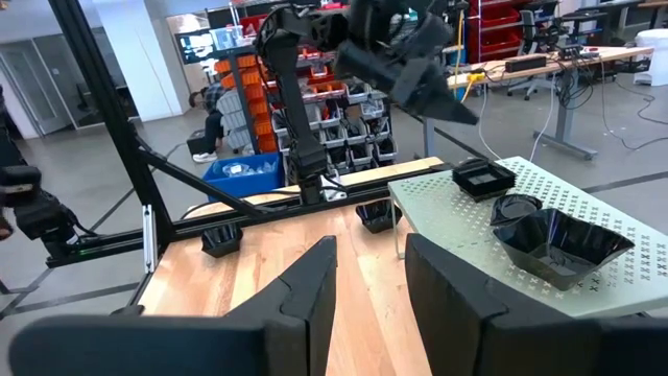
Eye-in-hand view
(1) Moving the gripper left: does that take it away from the larger curved-rim square at (564, 242)?
Solution: yes
(2) To line up with the gripper, should the small square at (481, 178) travel right or left across the picture?
Solution: left
(3) Would the fingertips overshoot the level of the larger curved-rim square at (564, 242) were the gripper moved 14 cm forward along its axis?
Solution: no
(4) Which way in the image, up or down, should the robot move the small square at (481, 178) to put it at the larger curved-rim square at (564, 242)?
Solution: down
(5) Estimate from the photo: is the teardrop within 20 cm of the gripper's fingertips in a straight line?
Solution: no
